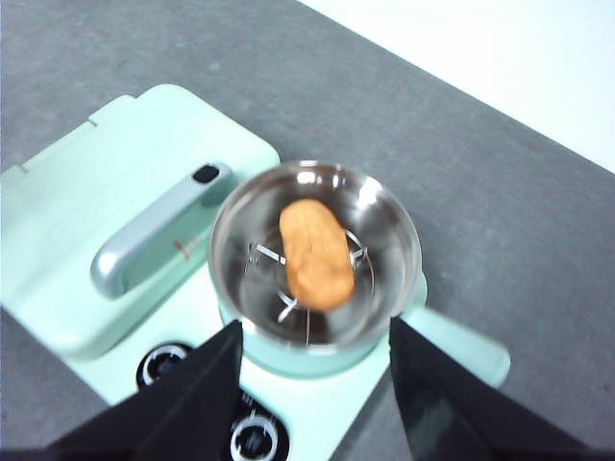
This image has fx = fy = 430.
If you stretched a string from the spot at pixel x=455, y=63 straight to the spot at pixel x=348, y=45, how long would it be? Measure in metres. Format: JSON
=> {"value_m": 0.159}
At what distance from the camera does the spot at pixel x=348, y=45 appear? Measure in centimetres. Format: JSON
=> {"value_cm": 65.1}
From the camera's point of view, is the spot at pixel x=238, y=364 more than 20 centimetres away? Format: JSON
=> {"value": false}
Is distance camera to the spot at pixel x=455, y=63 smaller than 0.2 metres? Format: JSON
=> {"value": false}
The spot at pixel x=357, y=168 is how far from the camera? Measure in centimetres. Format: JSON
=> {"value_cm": 53.6}
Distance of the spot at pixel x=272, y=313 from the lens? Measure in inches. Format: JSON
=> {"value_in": 12.6}
